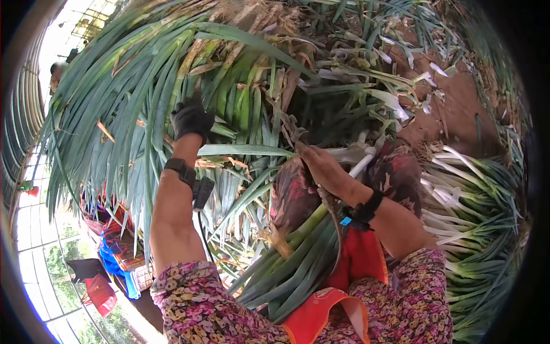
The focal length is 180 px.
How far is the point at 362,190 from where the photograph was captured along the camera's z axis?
0.26 meters

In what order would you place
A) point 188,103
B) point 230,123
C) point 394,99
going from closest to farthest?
point 188,103 < point 230,123 < point 394,99

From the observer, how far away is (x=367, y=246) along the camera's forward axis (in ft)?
1.00

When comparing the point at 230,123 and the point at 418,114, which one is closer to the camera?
the point at 230,123

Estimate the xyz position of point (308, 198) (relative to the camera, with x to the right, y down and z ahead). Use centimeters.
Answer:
(9.0, 5.7, 39.6)

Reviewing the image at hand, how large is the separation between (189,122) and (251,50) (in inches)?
12.73

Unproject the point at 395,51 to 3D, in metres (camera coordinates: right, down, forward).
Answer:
(0.666, -0.641, 0.569)

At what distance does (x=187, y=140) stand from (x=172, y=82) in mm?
236

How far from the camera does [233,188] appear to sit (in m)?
0.55

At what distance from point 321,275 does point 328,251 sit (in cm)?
5.6

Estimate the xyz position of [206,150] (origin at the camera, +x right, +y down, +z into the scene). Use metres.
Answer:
(-0.173, -0.065, 0.466)

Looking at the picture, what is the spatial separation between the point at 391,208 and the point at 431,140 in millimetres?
674

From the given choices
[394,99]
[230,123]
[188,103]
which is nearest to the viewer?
[188,103]

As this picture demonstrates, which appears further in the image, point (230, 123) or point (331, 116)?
point (331, 116)

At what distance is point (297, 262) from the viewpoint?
0.32m

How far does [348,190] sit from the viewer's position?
0.26m

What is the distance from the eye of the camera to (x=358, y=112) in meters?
0.61

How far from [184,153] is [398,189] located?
407mm

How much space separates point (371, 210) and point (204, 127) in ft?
1.18

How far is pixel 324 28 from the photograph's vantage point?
2.289 feet

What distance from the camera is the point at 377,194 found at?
0.25 m

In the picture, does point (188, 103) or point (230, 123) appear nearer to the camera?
point (188, 103)

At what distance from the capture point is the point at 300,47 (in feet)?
1.69
